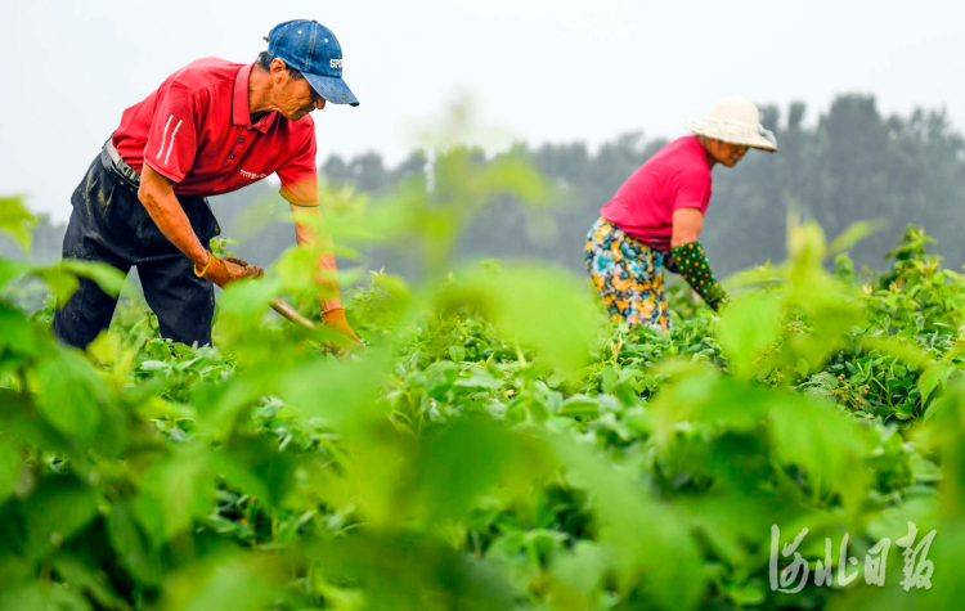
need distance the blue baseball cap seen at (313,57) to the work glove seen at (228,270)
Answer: Best guess: 0.59 m.
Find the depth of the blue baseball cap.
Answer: 3.37 m or so.
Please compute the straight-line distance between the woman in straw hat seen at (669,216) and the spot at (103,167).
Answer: Around 1.78 m.
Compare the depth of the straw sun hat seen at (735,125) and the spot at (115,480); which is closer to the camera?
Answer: The spot at (115,480) is nearer the lens.
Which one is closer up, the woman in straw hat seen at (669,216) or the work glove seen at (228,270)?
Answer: Closer: the work glove
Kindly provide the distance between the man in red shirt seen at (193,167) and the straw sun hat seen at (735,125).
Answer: Around 1.74 m, point to point.
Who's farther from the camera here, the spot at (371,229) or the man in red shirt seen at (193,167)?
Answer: The farther one is the man in red shirt seen at (193,167).
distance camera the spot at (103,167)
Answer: 3.76 m or so.
